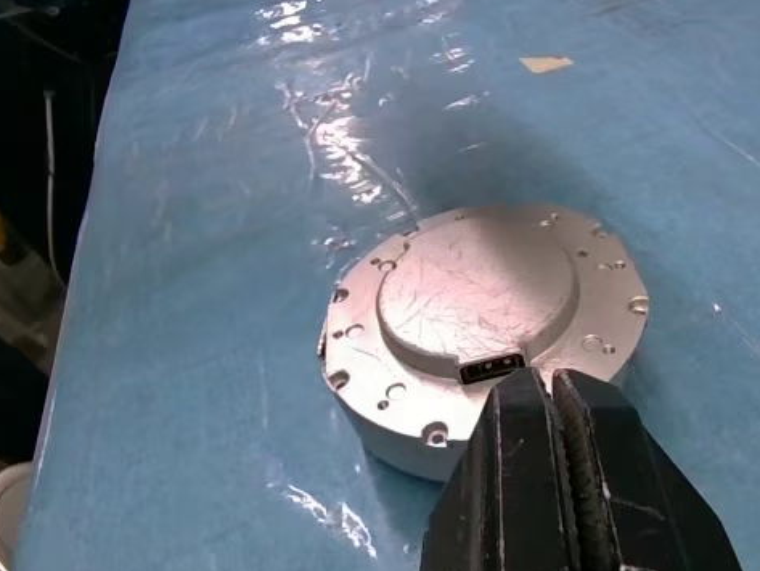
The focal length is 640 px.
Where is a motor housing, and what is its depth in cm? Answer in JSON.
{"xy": [388, 439], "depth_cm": 16.6}
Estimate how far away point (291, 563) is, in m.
0.175
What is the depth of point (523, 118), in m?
0.333
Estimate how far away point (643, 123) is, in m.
0.306
